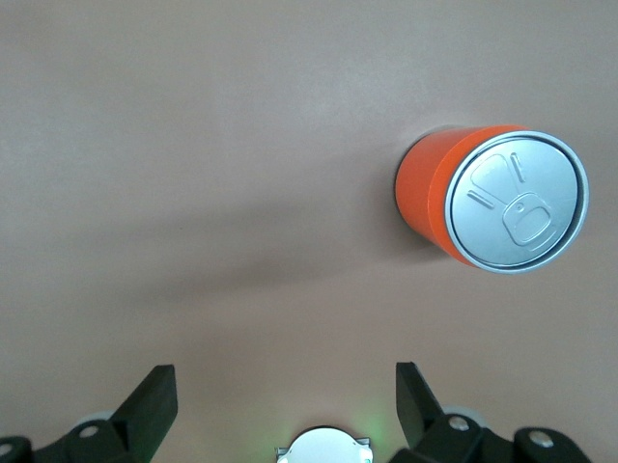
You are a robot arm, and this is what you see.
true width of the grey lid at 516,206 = 16.7 cm
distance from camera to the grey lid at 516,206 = 42.5 cm
